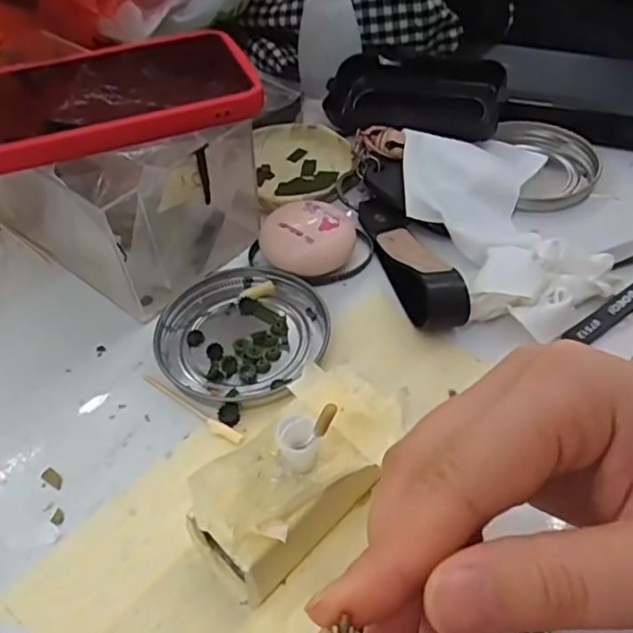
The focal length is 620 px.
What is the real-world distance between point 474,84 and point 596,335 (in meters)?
0.187

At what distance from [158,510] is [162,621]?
0.133ft

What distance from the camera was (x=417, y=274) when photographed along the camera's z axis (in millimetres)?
281

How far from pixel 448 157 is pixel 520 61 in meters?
0.119

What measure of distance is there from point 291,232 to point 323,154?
0.344ft

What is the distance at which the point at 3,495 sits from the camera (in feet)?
0.798

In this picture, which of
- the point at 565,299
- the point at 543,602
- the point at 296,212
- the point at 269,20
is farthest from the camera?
the point at 269,20

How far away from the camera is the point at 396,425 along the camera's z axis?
0.217m

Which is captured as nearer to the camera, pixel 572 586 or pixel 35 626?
pixel 572 586

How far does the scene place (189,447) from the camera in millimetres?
254

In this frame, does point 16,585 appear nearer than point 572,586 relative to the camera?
No

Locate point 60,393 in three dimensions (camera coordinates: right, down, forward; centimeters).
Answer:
(-11.5, 3.5, 27.7)

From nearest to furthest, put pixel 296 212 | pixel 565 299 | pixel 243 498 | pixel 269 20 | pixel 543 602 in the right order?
1. pixel 543 602
2. pixel 243 498
3. pixel 565 299
4. pixel 296 212
5. pixel 269 20

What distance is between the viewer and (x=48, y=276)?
0.328 metres

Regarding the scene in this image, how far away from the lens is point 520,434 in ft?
0.465

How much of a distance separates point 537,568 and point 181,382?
183 mm

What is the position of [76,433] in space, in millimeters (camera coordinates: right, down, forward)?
(-102, 50, 262)

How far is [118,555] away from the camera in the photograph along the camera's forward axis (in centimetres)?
22.6

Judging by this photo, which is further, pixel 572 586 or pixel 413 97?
pixel 413 97

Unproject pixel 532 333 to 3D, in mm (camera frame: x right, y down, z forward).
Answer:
(96, 7, 275)

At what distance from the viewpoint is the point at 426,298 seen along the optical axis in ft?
0.903

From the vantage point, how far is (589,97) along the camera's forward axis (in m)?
0.381

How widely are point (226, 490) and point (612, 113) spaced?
0.325 metres
